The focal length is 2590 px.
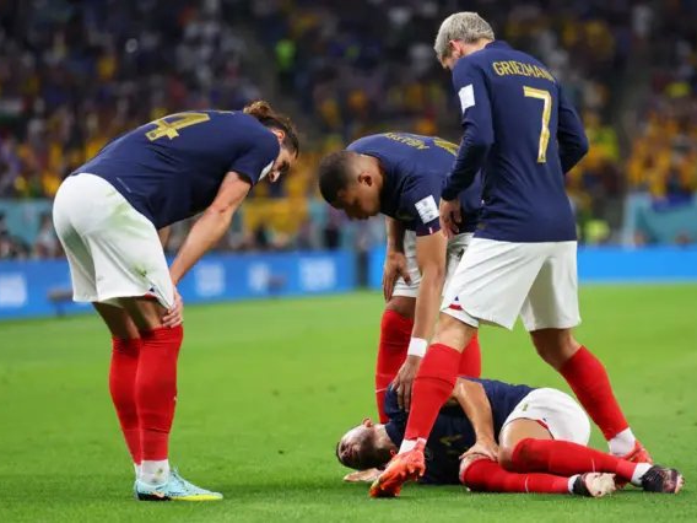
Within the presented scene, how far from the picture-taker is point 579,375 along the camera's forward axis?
44.1 ft

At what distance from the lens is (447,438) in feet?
42.8

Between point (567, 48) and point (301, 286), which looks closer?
point (301, 286)

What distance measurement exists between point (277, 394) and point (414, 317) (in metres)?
7.74

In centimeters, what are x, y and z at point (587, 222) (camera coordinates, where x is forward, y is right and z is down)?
(6697, 617, -100)

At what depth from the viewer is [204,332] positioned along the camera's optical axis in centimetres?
3710

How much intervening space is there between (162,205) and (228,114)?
0.64m

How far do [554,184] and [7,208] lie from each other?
108 ft

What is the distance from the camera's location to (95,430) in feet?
60.4

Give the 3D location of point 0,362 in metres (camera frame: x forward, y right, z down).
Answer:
(28.69, -3.85, 1.12)

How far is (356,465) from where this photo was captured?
13.4 meters

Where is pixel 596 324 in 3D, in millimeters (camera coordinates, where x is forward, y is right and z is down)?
(36640, 3516, 894)

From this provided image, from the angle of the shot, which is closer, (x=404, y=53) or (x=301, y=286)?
(x=301, y=286)

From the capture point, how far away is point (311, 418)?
764 inches

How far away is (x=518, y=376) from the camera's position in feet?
79.6

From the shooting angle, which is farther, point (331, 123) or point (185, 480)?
point (331, 123)

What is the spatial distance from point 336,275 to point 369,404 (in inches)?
1637

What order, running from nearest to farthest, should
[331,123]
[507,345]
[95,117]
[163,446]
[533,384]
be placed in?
1. [163,446]
2. [533,384]
3. [507,345]
4. [95,117]
5. [331,123]

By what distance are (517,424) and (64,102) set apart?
4514 centimetres

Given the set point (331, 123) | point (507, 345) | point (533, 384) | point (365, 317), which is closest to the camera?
point (533, 384)

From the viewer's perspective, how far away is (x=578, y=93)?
250ft

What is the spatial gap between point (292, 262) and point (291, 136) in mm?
46012

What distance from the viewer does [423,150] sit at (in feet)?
45.4
